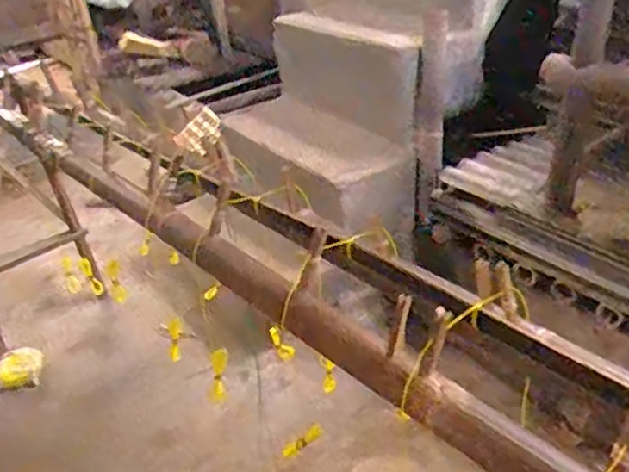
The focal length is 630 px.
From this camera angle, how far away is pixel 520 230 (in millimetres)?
1767

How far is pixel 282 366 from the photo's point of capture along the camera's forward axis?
177.8 centimetres

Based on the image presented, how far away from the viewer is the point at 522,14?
2.14m

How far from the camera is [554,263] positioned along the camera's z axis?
170.4 cm

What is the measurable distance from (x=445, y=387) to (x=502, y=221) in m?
1.29

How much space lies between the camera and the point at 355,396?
5.714 feet

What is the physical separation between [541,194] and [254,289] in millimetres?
1016

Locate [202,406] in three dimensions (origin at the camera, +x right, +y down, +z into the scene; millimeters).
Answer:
(-315, 480, 1789)

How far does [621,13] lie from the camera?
1379mm

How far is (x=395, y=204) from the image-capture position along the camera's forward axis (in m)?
2.17

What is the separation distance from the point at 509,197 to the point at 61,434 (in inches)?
53.27

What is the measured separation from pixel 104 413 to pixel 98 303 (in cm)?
48.1

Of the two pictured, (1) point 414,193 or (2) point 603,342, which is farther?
(1) point 414,193

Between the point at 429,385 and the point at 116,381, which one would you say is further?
the point at 116,381

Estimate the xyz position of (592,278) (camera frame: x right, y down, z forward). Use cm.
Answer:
(71.7, 11.0, 163.5)

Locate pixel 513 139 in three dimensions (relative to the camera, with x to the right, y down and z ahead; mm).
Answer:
(592, -286, 1890)

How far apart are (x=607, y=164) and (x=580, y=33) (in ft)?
1.10

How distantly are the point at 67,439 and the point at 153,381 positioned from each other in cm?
28.0

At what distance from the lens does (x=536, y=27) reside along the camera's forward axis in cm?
220.7

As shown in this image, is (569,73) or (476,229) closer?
(569,73)

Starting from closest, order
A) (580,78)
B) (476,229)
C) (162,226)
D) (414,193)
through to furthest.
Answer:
(162,226) → (580,78) → (476,229) → (414,193)

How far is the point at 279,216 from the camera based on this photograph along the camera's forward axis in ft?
3.10

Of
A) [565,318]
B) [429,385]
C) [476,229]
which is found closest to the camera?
[429,385]
